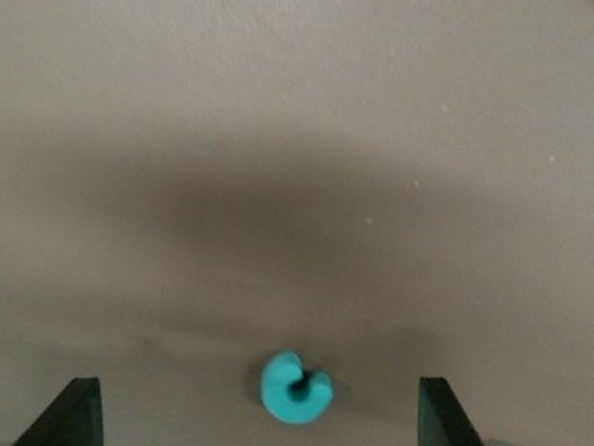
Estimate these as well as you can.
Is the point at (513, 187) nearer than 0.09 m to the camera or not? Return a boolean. false
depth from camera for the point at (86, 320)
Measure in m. 0.190 m
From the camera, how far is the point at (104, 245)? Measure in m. 0.183 m
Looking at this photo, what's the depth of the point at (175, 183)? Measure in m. 0.178 m
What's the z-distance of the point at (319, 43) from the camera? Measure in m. 0.169 m
